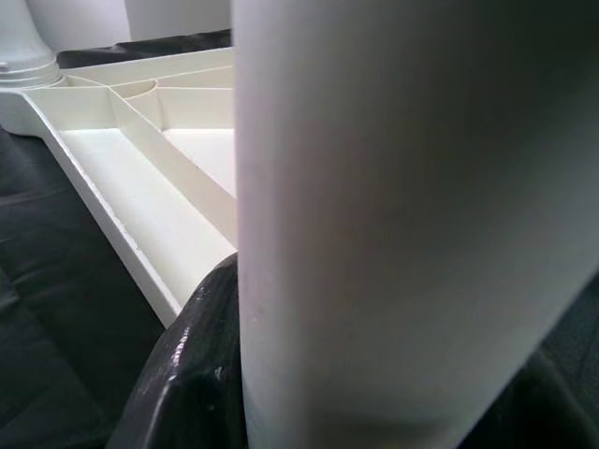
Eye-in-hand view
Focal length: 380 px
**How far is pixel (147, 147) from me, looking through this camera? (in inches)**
Depth: 10.8 inches.

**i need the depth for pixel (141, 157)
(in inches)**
Roughly 11.1 inches from the viewpoint.

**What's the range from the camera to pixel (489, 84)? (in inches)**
It's roughly 1.6 inches from the lens.

